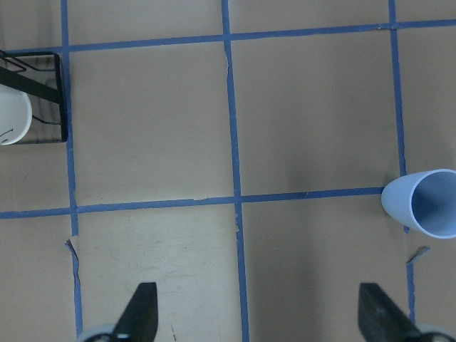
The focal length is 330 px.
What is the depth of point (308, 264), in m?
0.47
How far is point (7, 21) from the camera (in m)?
0.49
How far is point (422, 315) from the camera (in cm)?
47.2
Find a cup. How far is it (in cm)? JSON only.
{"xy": [420, 199], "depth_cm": 47.1}
